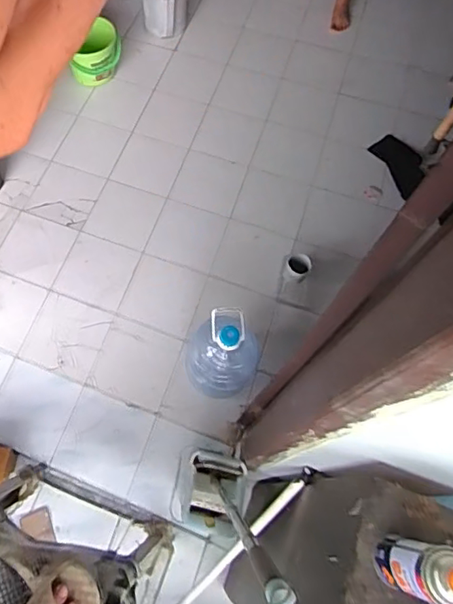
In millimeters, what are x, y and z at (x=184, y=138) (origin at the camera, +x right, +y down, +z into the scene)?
(-201, -812, 2475)

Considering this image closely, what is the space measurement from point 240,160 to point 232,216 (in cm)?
36.6

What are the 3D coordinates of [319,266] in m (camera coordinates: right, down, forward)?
(0.382, -0.168, 2.272)

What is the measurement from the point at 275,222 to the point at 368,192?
0.493 meters

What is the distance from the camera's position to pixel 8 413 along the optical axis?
6.610 ft

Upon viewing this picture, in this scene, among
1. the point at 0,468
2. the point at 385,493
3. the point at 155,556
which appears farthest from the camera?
the point at 0,468

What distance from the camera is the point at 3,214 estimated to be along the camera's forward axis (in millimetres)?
2242

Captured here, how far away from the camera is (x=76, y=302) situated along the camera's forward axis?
83.93 inches

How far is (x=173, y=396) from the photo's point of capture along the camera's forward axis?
2.042 metres

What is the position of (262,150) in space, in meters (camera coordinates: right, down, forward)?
(0.176, -0.755, 2.538)

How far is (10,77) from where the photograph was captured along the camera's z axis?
0.119 meters

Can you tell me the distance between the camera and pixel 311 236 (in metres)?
2.361

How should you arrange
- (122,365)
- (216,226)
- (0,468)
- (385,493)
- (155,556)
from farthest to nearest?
(216,226) > (122,365) > (0,468) > (155,556) > (385,493)

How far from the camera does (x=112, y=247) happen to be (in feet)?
7.315

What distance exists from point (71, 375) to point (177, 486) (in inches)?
22.97

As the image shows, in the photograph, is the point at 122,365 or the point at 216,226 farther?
the point at 216,226

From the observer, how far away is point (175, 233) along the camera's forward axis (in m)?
2.291

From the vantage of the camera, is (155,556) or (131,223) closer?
(155,556)

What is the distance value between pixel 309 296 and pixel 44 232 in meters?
1.171

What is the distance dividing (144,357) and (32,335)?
460mm

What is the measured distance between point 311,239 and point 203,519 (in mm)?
1222

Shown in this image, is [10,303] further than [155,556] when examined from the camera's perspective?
Yes

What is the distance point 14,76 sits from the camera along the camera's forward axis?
4.71 inches
